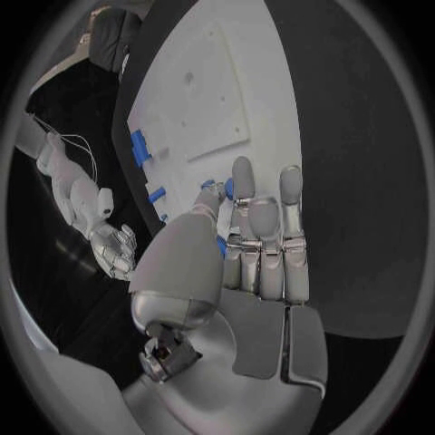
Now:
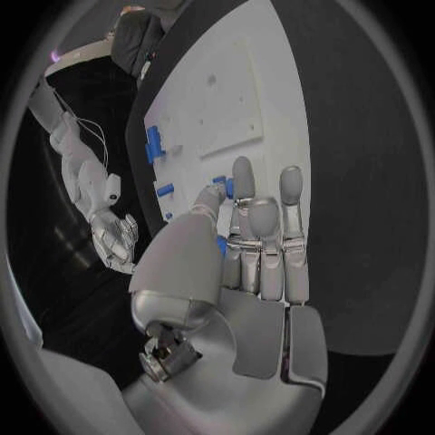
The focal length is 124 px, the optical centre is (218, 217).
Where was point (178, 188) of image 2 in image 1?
[170, 192]
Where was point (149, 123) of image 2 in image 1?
[133, 127]
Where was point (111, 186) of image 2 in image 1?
[103, 201]
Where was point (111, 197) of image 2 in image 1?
[105, 211]
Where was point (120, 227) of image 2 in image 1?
[118, 238]
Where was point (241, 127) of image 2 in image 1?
[226, 129]
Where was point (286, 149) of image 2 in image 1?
[276, 151]
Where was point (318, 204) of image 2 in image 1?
[311, 204]
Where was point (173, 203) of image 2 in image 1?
[167, 206]
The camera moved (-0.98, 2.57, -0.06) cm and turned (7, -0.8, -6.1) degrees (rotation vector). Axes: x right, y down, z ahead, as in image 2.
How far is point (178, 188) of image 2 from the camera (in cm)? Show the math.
Same point in image 1: (170, 192)
Lens distortion: too large to triangulate
Estimated depth ≈ 26.2 cm
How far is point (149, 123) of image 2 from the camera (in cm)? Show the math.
Same point in image 1: (133, 127)
Lens distortion: too large to triangulate
Estimated depth ≈ 26.8 cm
